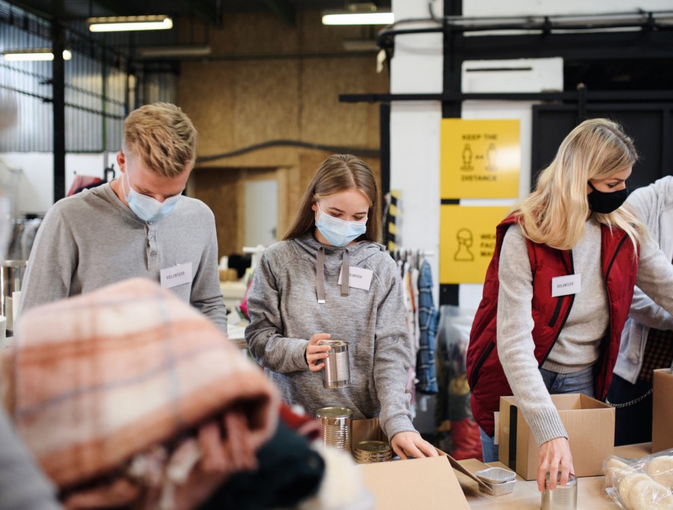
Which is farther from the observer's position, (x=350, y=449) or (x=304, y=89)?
(x=304, y=89)

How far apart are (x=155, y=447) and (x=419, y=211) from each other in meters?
3.85

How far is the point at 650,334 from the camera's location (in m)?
2.21

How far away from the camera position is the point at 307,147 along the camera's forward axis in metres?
10.1

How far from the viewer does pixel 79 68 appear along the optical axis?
10086 millimetres

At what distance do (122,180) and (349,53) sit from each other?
8883 millimetres

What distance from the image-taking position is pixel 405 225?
4.27 meters

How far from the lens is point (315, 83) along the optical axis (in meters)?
10.1

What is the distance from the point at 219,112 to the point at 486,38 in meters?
7.02

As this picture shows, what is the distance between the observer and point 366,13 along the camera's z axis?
741cm

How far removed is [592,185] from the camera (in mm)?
1791

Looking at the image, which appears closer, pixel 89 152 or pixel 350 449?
pixel 350 449

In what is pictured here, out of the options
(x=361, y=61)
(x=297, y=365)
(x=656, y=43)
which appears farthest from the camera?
(x=361, y=61)

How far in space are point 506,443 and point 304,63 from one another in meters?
9.28

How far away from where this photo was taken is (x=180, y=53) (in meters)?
9.80

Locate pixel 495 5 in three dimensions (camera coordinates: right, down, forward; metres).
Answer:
(1.09, -1.72, 4.12)

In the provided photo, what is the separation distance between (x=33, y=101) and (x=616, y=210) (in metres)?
9.92

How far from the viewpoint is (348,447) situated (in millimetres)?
1402

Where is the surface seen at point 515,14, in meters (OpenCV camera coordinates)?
(1.22, -1.65, 4.12)

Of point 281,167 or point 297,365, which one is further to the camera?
point 281,167

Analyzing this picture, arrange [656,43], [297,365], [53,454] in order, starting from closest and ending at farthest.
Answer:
1. [53,454]
2. [297,365]
3. [656,43]

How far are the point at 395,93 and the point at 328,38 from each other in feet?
20.8

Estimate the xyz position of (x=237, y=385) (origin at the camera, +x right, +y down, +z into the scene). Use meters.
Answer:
(-0.09, 0.11, 0.52)
